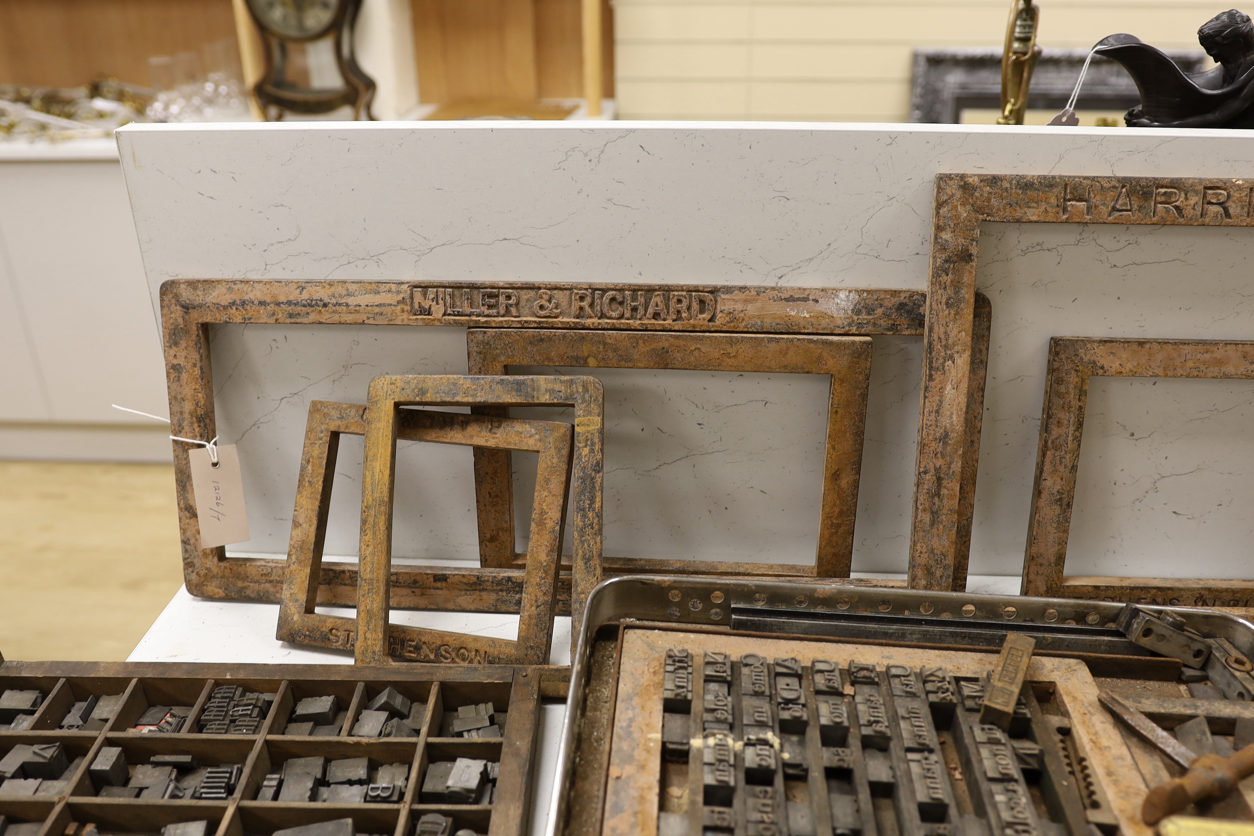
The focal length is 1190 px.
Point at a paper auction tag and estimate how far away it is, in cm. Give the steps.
Location: (218, 497)
Edges: (207, 450), (226, 544)
Apparent size = √((226 - 207)² + (544 - 450)²) = 96 px
Real size ≈ 5.2 cm
Depth = focal length · real size / apparent size = 1190 · 5.2 / 96 = 64.5 cm
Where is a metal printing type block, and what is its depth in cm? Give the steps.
Location: (1007, 680)
Edges: (992, 722), (1022, 634)
Apparent size = √((1022 - 992)² + (722 - 634)²) = 93 px
Real size ≈ 3.9 cm
Depth = focal length · real size / apparent size = 1190 · 3.9 / 93 = 49.9 cm
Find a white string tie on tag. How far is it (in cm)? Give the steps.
Location: (177, 438)
Edges: (110, 404), (217, 453)
Apparent size = √((217 - 110)² + (453 - 404)²) = 118 px
Real size ≈ 6.3 cm
Depth = focal length · real size / apparent size = 1190 · 6.3 / 118 = 63.5 cm
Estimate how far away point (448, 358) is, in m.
0.636
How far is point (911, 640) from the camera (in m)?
0.550
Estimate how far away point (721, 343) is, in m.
0.604
